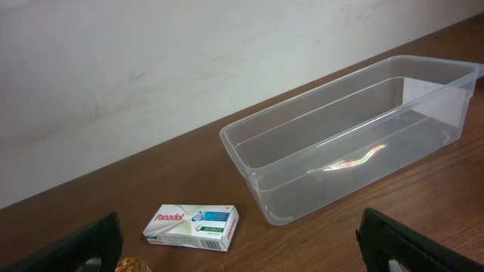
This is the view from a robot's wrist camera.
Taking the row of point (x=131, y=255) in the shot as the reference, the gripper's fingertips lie above it.
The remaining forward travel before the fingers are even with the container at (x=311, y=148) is 154 mm.
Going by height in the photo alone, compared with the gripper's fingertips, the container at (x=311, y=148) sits higher.
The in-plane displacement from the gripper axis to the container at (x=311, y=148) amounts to 72 mm to the right and 52 mm down.
